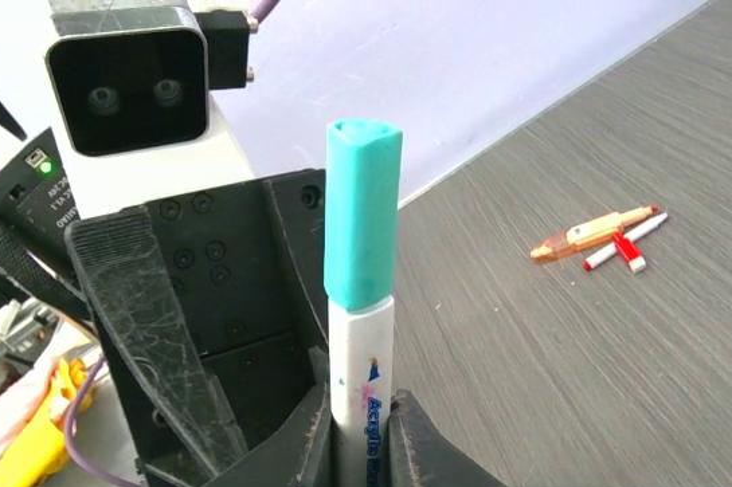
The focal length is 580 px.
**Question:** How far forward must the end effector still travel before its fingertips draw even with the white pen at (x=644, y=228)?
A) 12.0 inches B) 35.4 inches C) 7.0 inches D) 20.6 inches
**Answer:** A

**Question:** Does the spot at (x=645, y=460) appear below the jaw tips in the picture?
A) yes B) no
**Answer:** A

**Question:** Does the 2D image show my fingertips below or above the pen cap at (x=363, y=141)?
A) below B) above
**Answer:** A

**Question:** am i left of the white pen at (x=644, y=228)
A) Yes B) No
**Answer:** A

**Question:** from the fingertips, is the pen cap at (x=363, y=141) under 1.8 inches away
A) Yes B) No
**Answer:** B

